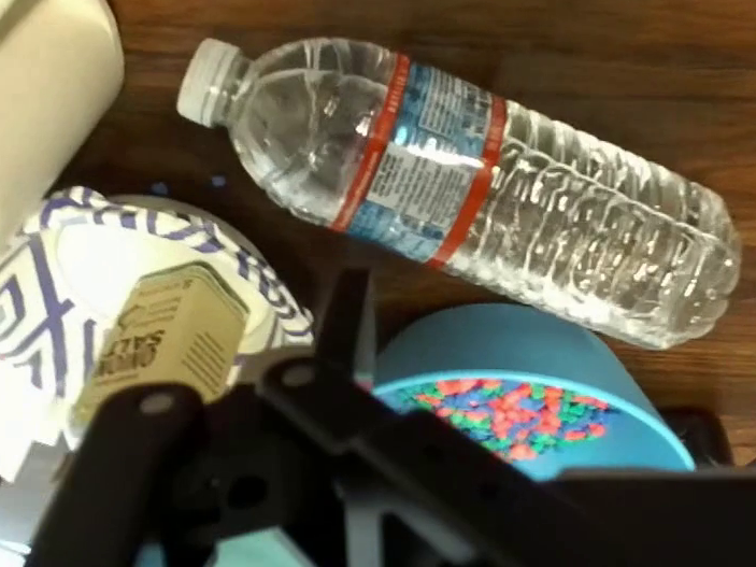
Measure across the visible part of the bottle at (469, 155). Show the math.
Real size ≈ 5.3 cm
Edges: (428, 264), (493, 95)
Size in pixels = √((493 - 428)² + (264 - 95)²) = 181 px
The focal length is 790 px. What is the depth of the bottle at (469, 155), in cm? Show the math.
Depth = focal length · real size / size in pixels = 790 · 5.3 / 181 = 23.1 cm
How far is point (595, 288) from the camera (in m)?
0.24
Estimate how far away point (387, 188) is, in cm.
22.2
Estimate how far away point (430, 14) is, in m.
0.27
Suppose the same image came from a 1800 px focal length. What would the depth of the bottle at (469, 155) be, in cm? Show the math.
Depth = focal length · real size / size in pixels = 1800 · 5.3 / 181 = 52.7 cm
